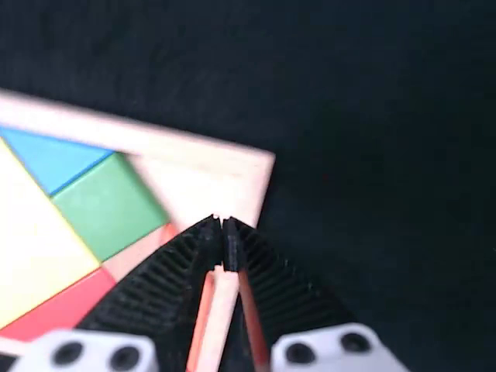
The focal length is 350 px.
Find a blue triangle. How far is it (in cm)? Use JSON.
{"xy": [58, 158], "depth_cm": 14.9}
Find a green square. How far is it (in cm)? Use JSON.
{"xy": [108, 204], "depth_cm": 15.3}
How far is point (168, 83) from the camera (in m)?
0.14
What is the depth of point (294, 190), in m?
0.15
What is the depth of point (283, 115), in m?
0.14
